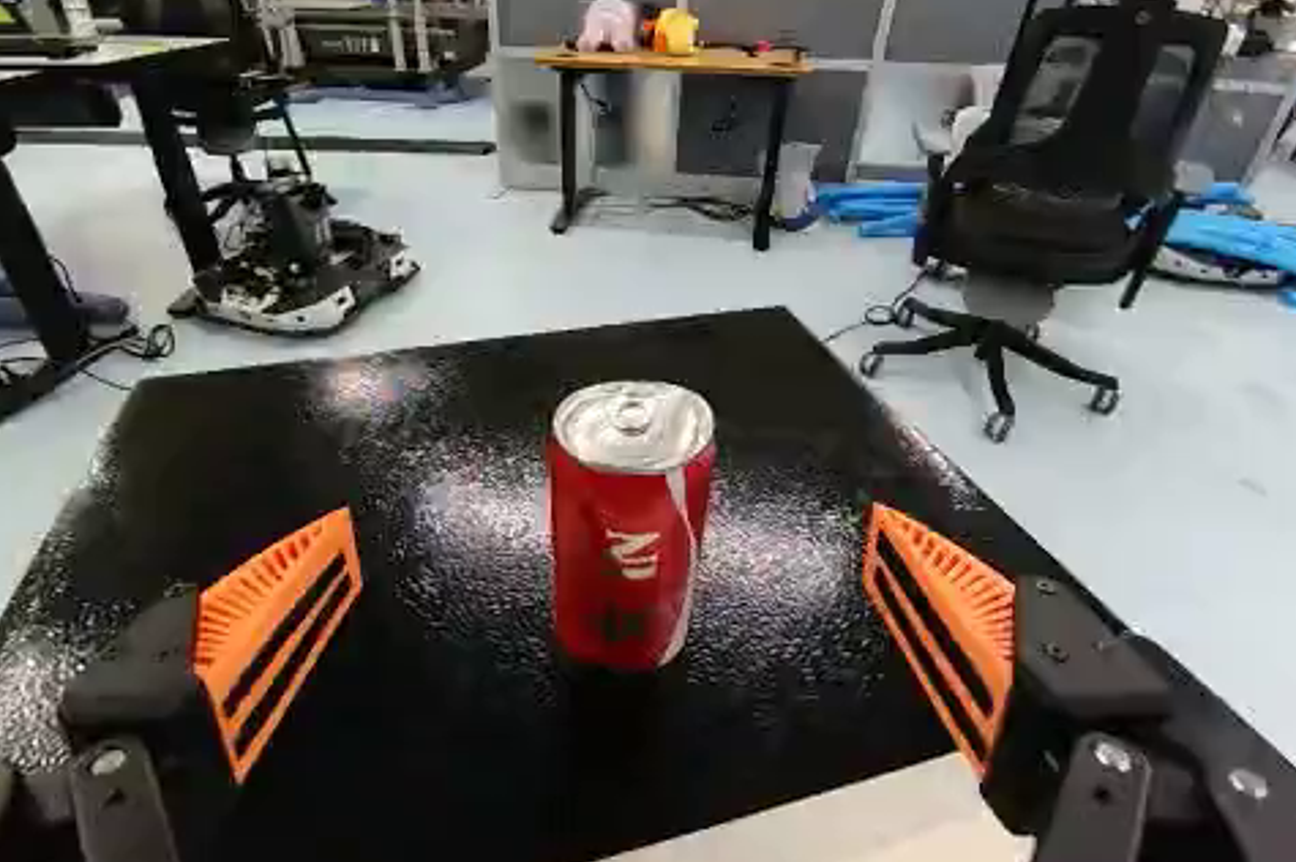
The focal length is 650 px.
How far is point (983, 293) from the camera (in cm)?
181.1
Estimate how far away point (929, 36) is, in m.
2.732
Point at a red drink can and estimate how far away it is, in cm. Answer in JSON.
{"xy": [631, 527], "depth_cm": 21.1}
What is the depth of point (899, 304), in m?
2.254
